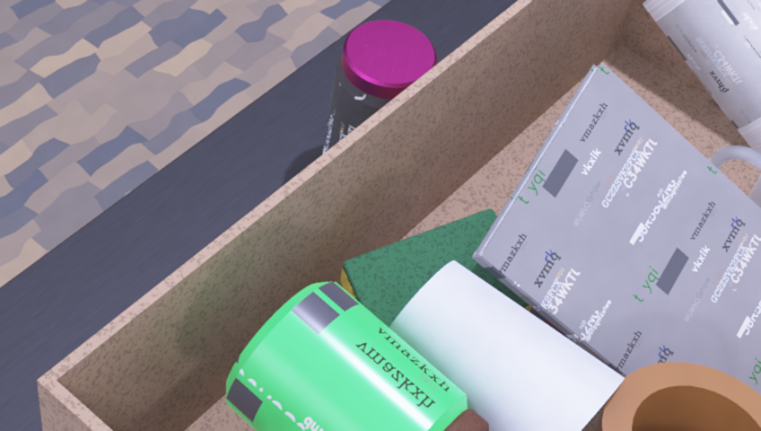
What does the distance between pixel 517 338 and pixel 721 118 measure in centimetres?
42.2

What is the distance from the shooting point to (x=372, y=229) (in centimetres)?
87.2

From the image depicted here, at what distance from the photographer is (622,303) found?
77.9 centimetres

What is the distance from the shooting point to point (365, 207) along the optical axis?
83.6 cm

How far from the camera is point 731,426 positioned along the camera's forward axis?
28.83 inches

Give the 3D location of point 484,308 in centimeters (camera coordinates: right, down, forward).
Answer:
(5.5, 4.9, 71.2)

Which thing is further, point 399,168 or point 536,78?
point 536,78

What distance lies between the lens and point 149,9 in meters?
2.01

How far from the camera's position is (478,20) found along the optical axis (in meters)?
1.09

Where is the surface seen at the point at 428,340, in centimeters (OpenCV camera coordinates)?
(2.5, 6.6, 70.9)

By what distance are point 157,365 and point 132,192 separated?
232mm

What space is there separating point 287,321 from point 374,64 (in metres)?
0.26

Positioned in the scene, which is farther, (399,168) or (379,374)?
(399,168)

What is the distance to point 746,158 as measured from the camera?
36.60 inches

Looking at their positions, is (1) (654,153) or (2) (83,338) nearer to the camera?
(1) (654,153)

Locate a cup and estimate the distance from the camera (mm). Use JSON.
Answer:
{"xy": [503, 356], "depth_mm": 698}

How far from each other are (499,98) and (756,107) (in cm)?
17.1

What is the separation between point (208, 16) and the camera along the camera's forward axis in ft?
6.62
